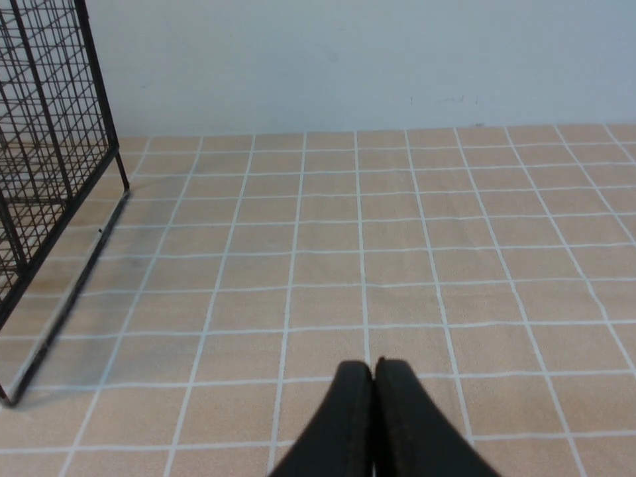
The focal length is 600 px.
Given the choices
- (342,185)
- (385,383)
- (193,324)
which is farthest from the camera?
(342,185)

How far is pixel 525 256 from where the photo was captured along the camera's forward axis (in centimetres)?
48.5

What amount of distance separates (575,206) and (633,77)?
21.6cm

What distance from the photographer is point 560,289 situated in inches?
17.68

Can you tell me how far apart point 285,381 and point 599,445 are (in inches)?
7.49

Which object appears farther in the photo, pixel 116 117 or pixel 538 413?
pixel 116 117

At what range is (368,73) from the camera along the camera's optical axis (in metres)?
0.66

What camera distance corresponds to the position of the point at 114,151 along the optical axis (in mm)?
555

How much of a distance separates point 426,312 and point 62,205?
31.4 cm

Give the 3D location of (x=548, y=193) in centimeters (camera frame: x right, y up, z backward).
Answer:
(21.9, 4.3, -56.2)

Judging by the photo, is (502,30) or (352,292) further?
(502,30)

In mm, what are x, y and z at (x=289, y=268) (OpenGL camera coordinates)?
(-23, -24, -486)

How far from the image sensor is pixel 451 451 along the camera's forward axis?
7.8 cm

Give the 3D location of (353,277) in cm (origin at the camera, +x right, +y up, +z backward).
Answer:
(2.8, -3.1, -47.2)

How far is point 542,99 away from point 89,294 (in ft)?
1.68

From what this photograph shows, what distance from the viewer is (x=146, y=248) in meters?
0.52

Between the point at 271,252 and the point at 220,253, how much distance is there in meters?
0.04

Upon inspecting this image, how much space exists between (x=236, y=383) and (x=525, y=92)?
473 millimetres

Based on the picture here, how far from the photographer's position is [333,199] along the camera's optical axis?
57.3cm

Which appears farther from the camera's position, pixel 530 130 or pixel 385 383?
pixel 530 130

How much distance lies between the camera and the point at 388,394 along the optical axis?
97 millimetres

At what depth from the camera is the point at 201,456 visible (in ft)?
1.13

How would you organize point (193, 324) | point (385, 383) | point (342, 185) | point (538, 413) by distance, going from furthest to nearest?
point (342, 185) → point (193, 324) → point (538, 413) → point (385, 383)
